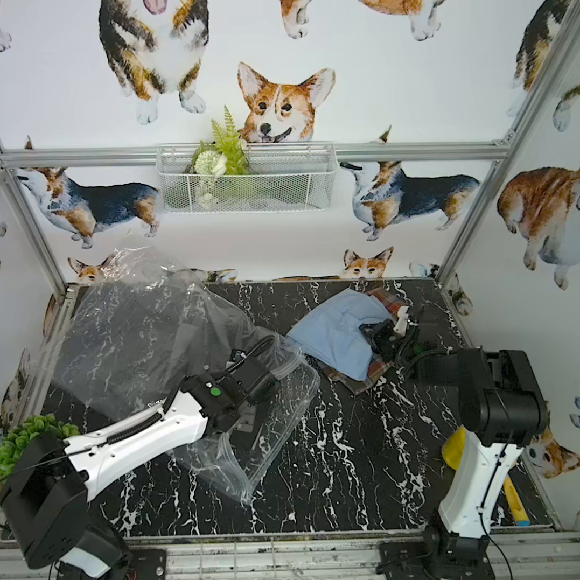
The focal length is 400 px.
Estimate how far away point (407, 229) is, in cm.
114.3
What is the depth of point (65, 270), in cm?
122.3
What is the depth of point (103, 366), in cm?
105.5
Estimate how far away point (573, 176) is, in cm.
80.9
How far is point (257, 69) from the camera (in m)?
0.834
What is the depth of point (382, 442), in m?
0.919
